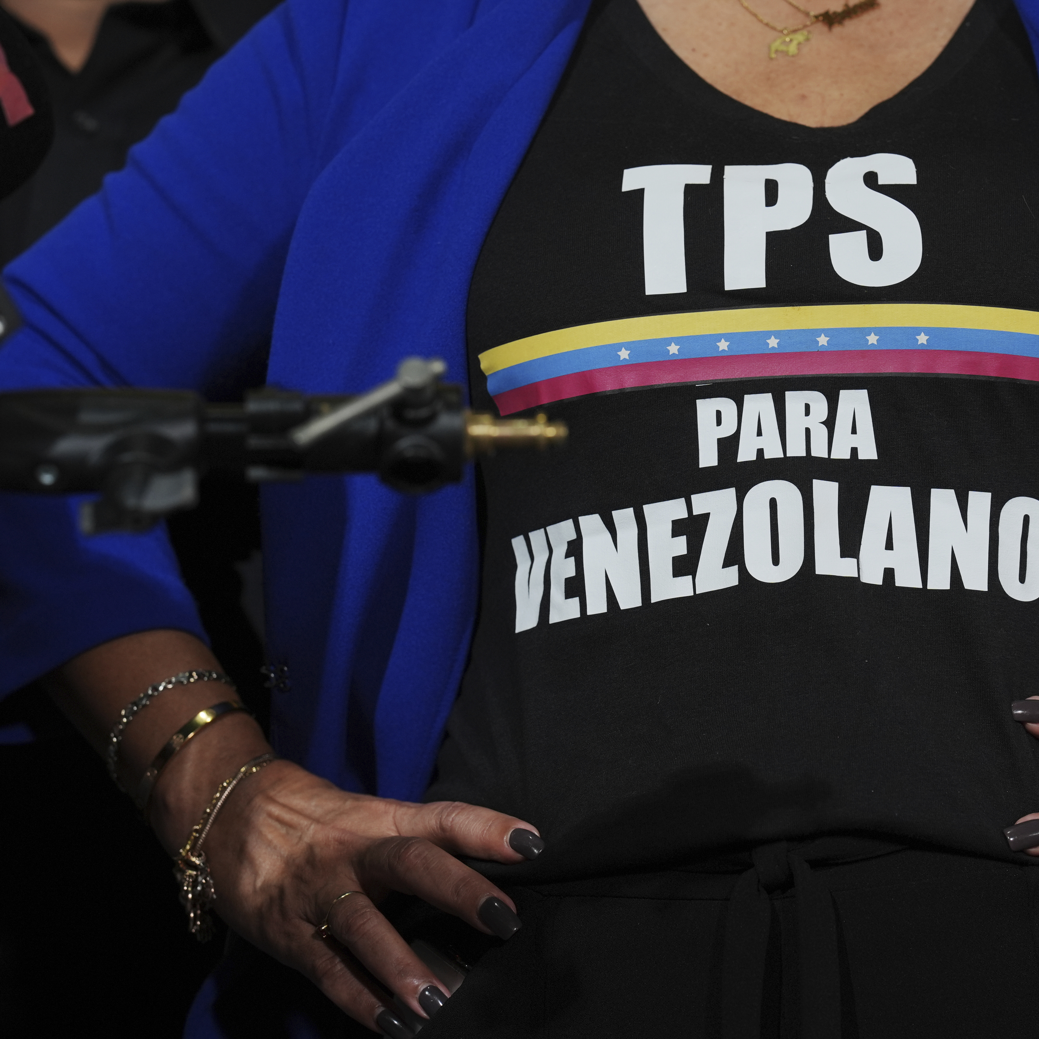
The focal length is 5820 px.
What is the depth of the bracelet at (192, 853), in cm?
248.5
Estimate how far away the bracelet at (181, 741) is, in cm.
249.5
